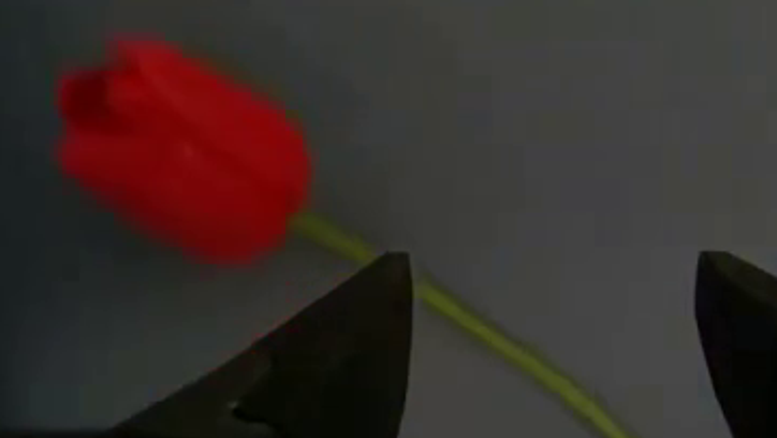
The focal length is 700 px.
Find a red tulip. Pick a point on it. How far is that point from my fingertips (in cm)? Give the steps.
Where the fingertips would meet: at (560, 280), depth: about 11.0 cm
Red tulip: at (187, 153), depth: about 11.9 cm
Forward = object depth - fingertip depth = 11.9 - 11.0 = 0.9 cm
Right of the fingertips: about -6.3 cm
Down from the fingertips: about -2.0 cm
Total distance = sqrt(forward^2 + right^2 + down^2) = sqrt(0.9^2 + (-6.3)^2 + (-2.0)^2) = 6.7 cm
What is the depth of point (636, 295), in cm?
19.1
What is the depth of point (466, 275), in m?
0.178
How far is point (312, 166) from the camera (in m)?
0.163
